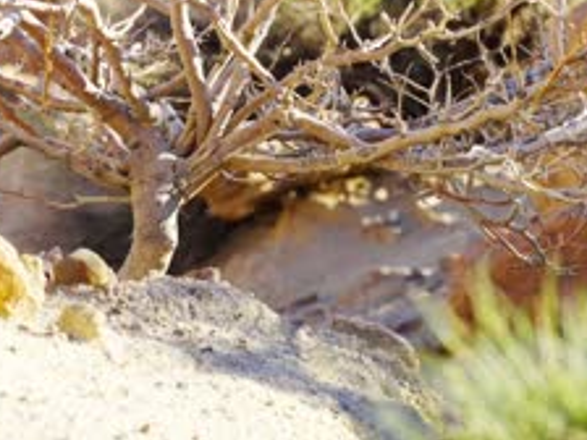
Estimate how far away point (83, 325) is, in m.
4.008
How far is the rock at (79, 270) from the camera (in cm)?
498.0
